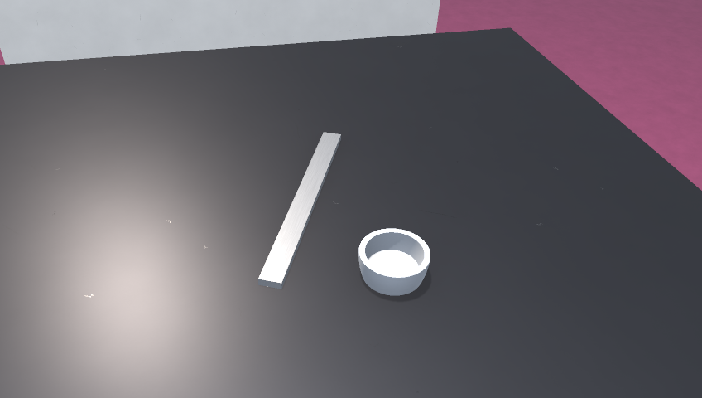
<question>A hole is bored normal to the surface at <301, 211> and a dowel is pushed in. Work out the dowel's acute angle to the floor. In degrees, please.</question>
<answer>90 deg.</answer>
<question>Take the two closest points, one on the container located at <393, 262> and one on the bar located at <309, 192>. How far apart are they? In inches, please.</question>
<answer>1.7 in.</answer>
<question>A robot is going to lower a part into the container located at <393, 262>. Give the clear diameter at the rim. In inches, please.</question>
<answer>1.5 in.</answer>
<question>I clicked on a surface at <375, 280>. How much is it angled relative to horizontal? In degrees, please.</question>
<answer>83 deg.</answer>
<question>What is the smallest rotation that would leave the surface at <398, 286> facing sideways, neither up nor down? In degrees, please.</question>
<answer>8 deg.</answer>
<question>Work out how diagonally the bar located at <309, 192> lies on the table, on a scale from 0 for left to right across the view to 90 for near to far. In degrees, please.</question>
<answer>79 deg.</answer>
